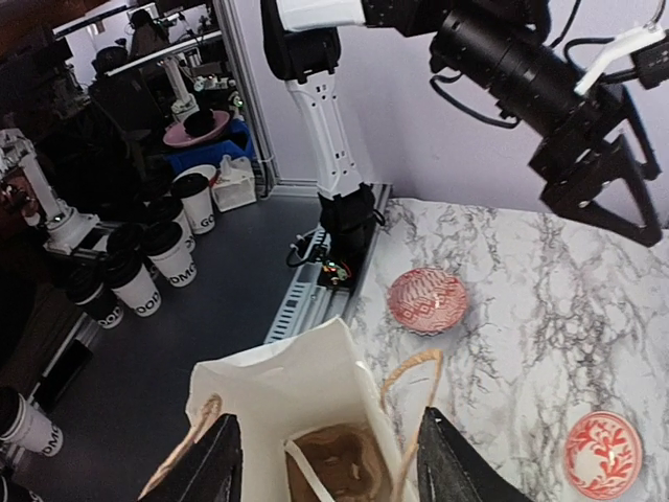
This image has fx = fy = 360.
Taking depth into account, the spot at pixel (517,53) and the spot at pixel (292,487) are 47 centimetres apart.
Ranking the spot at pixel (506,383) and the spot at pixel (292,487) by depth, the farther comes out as the spot at pixel (506,383).
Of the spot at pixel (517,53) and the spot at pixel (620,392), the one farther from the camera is the spot at pixel (620,392).
